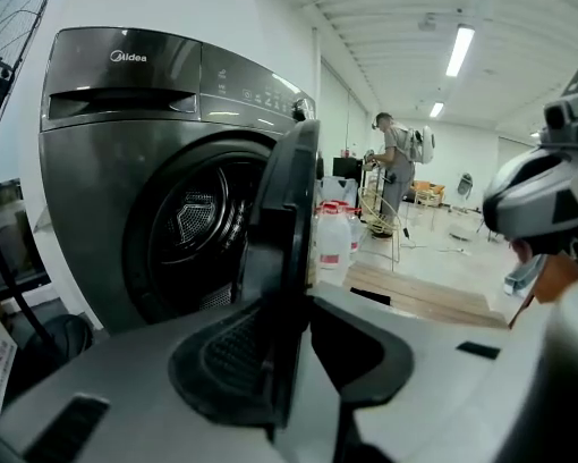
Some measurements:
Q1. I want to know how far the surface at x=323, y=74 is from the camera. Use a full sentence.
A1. Looking through the camera, the surface at x=323, y=74 is about 6.4 feet away.

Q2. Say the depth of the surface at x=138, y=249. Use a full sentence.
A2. The estimated depth of the surface at x=138, y=249 from the camera is 0.7 feet.

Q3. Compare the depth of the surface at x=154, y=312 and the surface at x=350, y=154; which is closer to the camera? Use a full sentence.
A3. In the depth comparison of the surface at x=154, y=312 and the surface at x=350, y=154, the closer one is the surface at x=154, y=312.

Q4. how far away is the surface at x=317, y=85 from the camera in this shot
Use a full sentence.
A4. The surface at x=317, y=85 is at a depth of 5.3 feet.

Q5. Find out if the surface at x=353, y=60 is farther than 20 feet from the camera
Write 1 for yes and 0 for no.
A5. 0

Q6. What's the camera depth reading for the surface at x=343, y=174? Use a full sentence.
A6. From the lens, the surface at x=343, y=174 is about 7.7 feet away.

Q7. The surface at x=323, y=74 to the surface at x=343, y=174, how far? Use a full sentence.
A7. A string stretched from the surface at x=323, y=74 to the surface at x=343, y=174 would measure 5.3 feet.

